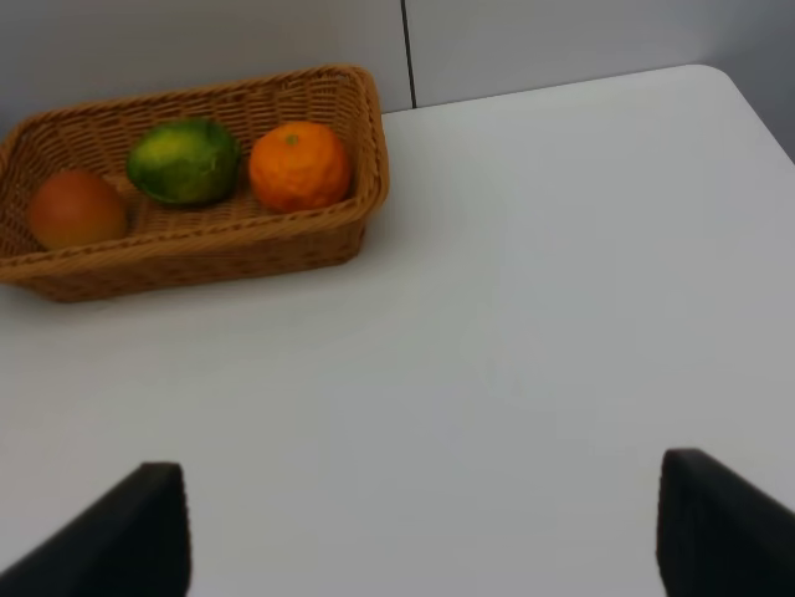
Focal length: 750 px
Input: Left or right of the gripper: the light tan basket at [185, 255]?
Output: left
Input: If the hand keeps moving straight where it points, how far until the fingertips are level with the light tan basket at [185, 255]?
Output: Estimated 0.388 m.
